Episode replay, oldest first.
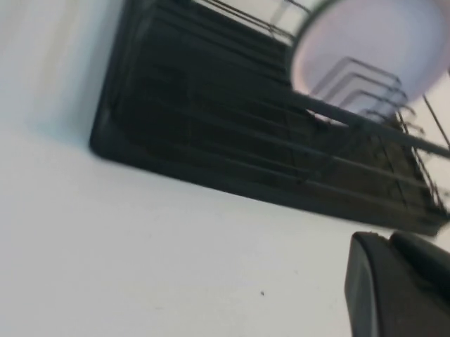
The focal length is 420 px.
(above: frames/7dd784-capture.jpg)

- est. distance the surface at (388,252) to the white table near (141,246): 282 mm.
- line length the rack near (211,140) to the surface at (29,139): 164 mm.
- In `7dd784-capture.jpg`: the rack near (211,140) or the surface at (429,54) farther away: The surface at (429,54).
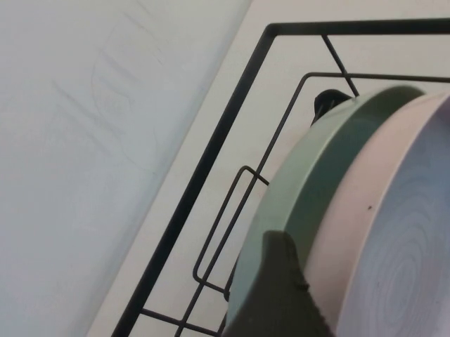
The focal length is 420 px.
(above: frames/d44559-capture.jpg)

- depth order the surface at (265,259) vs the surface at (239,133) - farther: The surface at (239,133).
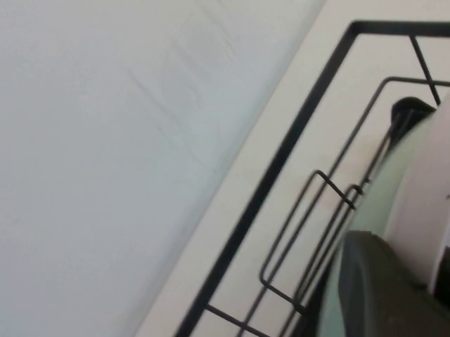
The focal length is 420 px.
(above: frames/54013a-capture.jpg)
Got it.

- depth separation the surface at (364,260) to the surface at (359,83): 368 mm.
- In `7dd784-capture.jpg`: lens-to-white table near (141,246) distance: 358 mm.
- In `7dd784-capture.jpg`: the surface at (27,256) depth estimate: 320 mm.
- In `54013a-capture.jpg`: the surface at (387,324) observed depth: 69 mm.
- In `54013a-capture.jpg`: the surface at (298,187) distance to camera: 449 mm.
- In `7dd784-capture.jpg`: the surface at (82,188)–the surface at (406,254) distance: 315 mm.
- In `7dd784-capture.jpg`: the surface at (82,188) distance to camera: 368 mm.
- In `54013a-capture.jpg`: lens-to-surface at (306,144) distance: 470 mm.
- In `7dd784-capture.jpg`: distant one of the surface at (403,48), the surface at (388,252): The surface at (403,48).
